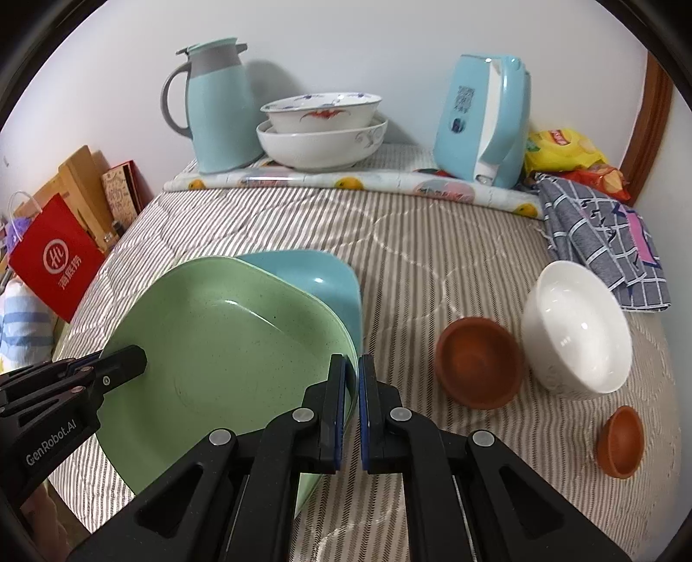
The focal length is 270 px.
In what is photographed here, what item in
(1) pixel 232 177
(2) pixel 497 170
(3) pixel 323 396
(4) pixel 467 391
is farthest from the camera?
(1) pixel 232 177

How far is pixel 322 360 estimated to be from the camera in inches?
5.38

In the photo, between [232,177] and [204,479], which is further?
[232,177]

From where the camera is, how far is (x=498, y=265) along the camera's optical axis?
0.256 meters

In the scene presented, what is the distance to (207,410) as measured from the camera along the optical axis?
12.6cm

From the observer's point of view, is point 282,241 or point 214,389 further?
point 282,241

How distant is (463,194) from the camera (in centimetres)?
30.2

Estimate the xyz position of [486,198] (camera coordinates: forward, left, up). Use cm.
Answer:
(29.7, -17.4, 12.5)

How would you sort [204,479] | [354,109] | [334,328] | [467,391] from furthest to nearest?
[354,109], [467,391], [334,328], [204,479]

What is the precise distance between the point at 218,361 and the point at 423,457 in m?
0.127

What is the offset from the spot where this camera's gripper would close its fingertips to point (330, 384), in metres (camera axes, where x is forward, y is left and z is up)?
(-0.033, 0.009, 0.003)

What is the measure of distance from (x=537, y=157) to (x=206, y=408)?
1.685 feet

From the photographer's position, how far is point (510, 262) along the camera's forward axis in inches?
10.20

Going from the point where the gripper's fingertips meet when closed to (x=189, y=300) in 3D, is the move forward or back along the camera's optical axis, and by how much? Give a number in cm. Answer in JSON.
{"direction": "forward", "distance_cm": 2.2}

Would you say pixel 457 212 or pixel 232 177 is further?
pixel 232 177

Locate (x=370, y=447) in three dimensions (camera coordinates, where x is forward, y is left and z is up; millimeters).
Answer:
(67, -5, -44)

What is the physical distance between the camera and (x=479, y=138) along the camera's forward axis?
277 millimetres

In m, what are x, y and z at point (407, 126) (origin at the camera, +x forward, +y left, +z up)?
(0.415, -0.103, 0.311)

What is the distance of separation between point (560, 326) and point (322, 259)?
0.740 ft

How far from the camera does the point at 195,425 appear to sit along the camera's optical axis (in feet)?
0.394

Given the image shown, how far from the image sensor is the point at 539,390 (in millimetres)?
176

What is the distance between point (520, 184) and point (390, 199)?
0.239 metres

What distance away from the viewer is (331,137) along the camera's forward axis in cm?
27.7

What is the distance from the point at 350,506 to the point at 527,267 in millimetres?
289

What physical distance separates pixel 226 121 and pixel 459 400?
0.462 meters

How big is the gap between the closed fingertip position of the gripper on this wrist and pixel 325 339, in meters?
0.020

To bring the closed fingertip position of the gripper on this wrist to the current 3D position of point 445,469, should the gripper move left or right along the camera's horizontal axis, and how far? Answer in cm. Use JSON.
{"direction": "right", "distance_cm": 2.2}
